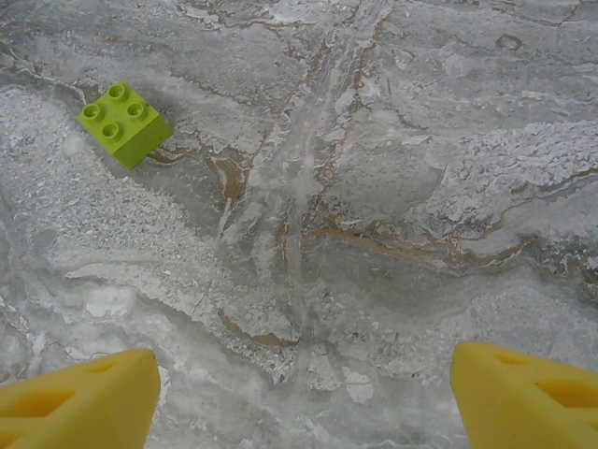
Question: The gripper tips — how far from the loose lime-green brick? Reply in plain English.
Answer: Estimated at 6.0 in.

